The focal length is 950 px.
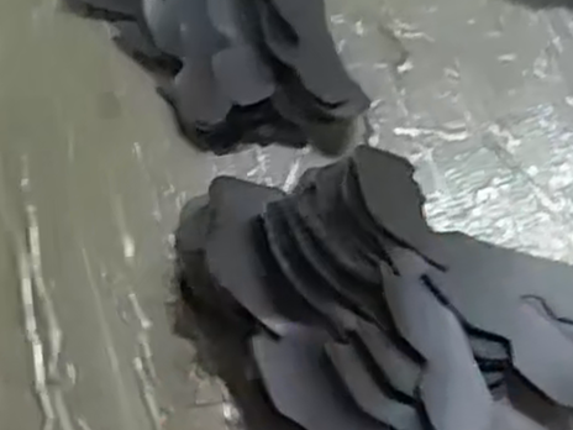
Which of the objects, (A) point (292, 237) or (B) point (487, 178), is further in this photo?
(B) point (487, 178)

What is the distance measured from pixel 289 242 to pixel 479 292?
8.5cm

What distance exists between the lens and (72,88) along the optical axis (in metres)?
0.474

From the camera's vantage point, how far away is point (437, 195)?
1.505 ft

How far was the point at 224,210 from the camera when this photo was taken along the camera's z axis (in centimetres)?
40.6

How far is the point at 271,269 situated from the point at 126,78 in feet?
0.484

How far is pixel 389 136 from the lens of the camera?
18.71 inches

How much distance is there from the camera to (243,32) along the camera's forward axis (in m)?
0.472

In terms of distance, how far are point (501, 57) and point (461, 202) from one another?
0.291 feet

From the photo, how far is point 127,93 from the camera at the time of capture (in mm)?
475

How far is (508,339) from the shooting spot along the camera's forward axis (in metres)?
0.409

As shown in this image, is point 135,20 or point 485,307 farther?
point 135,20

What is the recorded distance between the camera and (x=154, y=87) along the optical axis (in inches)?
18.78

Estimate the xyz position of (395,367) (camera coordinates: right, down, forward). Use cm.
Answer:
(4.3, 6.1, 38.9)

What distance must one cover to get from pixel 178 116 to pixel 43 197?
0.077 meters

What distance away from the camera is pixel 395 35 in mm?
505

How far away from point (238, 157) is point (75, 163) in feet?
0.260

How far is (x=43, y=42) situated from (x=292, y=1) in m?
0.130

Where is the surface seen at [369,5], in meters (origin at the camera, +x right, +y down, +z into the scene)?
(0.043, -0.110, 0.513)

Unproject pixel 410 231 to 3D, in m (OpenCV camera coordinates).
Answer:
(0.053, 0.007, 0.426)
